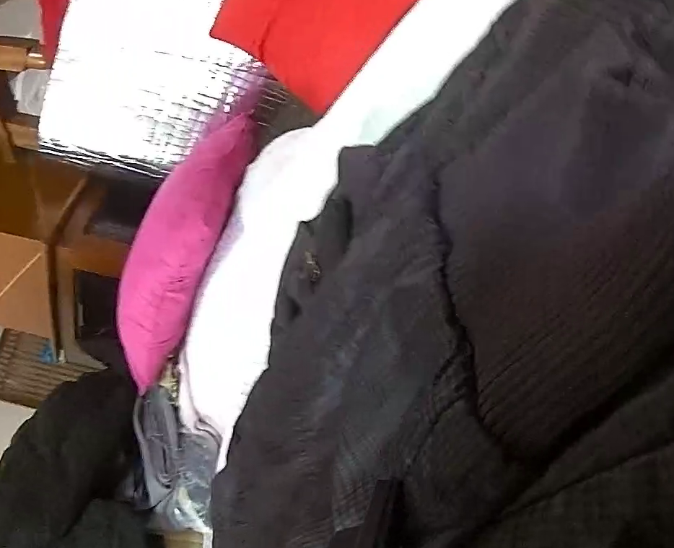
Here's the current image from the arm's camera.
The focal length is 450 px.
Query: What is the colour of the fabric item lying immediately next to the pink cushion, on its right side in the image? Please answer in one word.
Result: White
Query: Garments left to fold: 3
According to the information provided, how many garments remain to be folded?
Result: 3 garments
Query: How much distance separates the camera from the pink cushion at <181, 250>?
Result: 21.3 inches
Query: Point <143, 396> is how far from the camera?
Result: 30.7 inches
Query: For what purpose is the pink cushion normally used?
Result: Resting or supporting the body
Query: Could you estimate how far point <99, 475> is from the camera?
Result: 26.8 inches
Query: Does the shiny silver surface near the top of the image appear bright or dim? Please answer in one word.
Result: Bright
